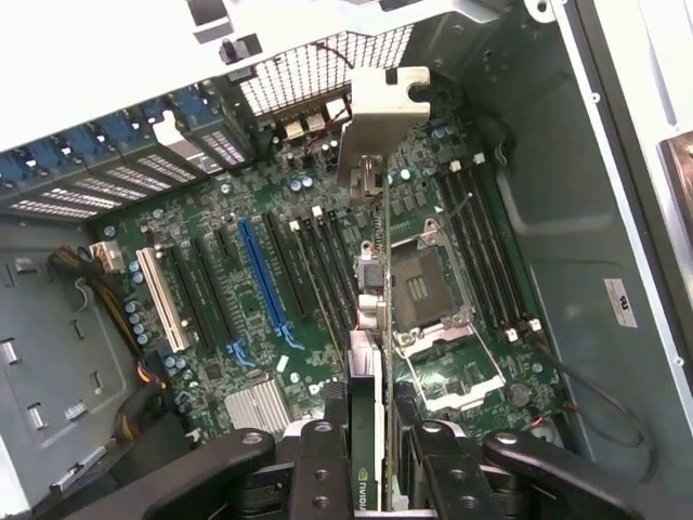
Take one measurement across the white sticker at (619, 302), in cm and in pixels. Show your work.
Real size: about 3.1 cm
Edge pixels: (611, 278), (629, 327)
Apparent size = sqrt((629 - 611)^2 + (327 - 278)^2) = 52 px
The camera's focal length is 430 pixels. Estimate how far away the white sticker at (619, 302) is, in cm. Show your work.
Distance from the camera = focal length * real size / apparent size = 430 * 3.1 / 52 = 25.6 cm
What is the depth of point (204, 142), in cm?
26.1
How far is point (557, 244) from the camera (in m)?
0.299
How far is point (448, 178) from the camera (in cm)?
34.9
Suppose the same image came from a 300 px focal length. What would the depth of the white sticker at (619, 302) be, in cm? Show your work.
Distance from the camera = focal length * real size / apparent size = 300 * 3.1 / 52 = 17.9 cm
